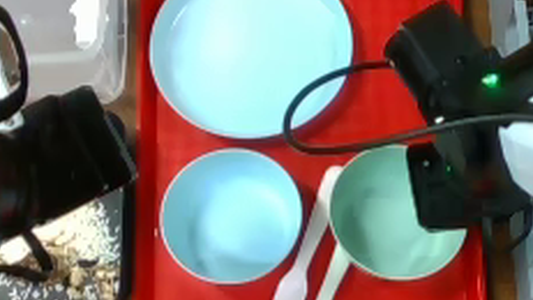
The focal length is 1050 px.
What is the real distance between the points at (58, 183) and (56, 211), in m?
0.017
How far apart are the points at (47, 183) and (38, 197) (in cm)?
1.4
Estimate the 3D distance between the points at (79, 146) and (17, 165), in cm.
5.5
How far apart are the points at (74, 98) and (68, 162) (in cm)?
4.7
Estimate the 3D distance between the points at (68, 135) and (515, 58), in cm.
27.4
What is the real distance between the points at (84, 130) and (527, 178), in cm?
27.3
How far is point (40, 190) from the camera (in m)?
0.614
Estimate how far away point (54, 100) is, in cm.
63.2
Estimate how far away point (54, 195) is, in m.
0.638
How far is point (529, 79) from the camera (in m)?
0.621
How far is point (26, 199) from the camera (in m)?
0.595
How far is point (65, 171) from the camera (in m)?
0.636
